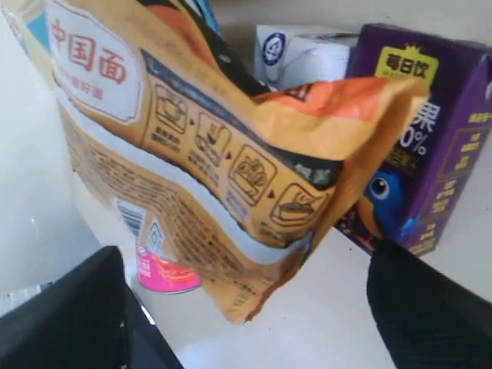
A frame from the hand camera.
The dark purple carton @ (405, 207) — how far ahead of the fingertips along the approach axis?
Around 2.5 centimetres forward.
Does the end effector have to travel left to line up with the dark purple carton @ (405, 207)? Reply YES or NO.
NO
